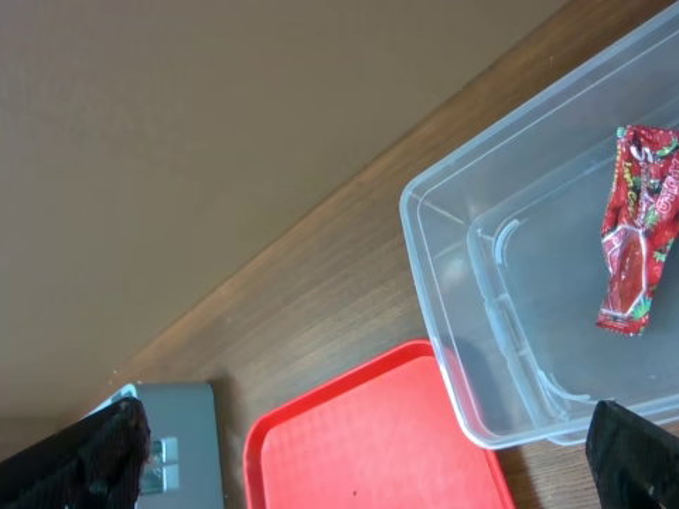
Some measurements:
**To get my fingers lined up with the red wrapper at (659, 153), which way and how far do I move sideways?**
188 millimetres to the right.

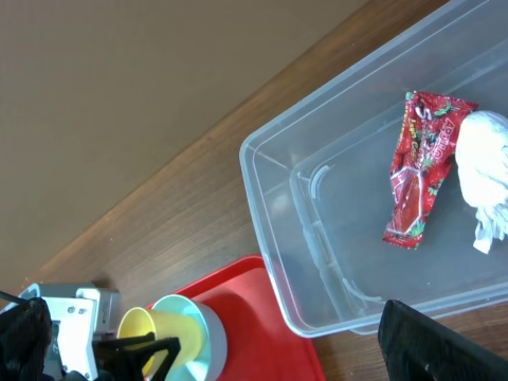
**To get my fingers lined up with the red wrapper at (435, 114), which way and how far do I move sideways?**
186 millimetres to the right.

